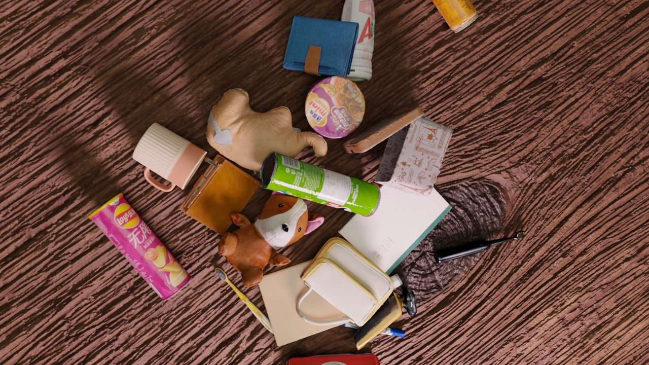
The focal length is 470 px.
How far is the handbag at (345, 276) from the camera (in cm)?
93.8
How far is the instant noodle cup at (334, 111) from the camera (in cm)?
88.8
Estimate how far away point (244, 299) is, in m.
0.944
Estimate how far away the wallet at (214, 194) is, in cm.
89.7
